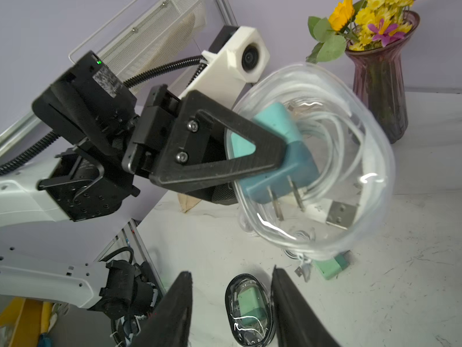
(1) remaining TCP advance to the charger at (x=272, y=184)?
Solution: About 1.1 inches.
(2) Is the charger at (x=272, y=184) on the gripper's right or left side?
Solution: Going by the photo, right.
